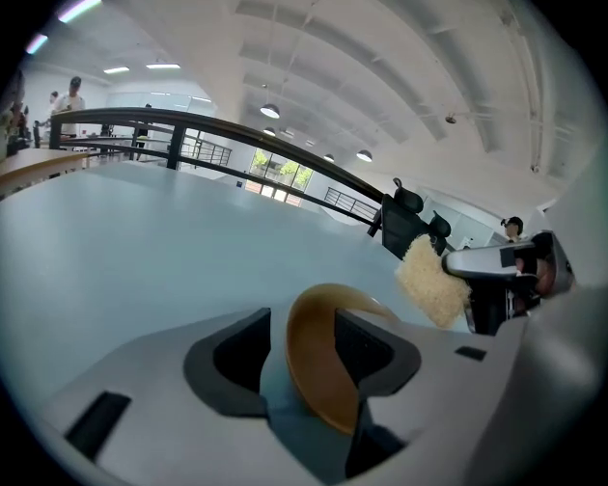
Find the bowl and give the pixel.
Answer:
[318,367]

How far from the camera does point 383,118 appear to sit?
3111mm

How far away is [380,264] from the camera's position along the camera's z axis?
16.23 inches

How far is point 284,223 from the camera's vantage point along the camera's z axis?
1.296 ft

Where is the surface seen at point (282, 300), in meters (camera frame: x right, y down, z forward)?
(-0.026, 0.068, 0.165)

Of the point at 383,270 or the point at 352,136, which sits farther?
the point at 352,136

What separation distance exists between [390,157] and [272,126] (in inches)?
195.59

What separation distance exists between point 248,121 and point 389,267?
745.9 cm

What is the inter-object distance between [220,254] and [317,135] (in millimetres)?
6828

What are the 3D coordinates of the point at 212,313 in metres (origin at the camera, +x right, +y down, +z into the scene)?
(-0.084, 0.065, 0.114)

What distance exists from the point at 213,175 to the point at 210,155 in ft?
2.386

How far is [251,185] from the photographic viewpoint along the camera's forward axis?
6241mm

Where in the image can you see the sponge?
[430, 281]

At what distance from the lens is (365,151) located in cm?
397.9

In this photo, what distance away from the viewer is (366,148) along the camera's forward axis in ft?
16.579

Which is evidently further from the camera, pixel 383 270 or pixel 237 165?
pixel 237 165

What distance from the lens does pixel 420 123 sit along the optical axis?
2569mm

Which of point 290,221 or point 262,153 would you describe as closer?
point 290,221

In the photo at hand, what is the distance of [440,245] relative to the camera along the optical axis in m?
1.079
